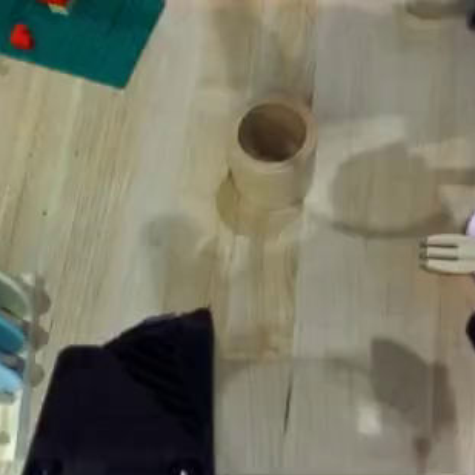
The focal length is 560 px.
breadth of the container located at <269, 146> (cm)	5
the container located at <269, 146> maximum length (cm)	8
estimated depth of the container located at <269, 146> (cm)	39
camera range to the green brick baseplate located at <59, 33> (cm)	47
